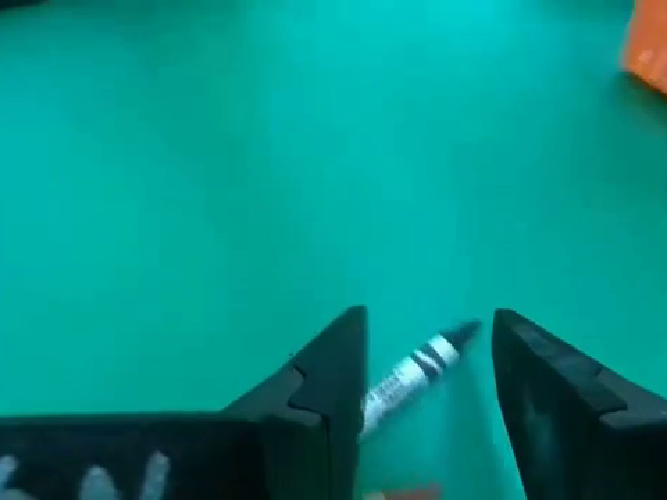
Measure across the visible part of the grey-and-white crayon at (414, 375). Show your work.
Actual span ≈ 1.0 cm
Edge pixels: (401, 359), (426, 390)
Span in the image = √((426 - 401)² + (390 - 359)²) = 40 px
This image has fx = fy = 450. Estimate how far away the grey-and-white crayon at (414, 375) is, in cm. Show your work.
Depth = focal length × actual span / span in the image = 450 × 1.0 / 40 = 11.2 cm
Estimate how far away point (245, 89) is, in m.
0.186
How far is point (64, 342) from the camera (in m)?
0.131
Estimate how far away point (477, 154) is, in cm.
16.9
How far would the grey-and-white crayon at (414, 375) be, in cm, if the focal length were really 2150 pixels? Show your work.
Depth = focal length × actual span / span in the image = 2150 × 1.0 / 40 = 53.8 cm
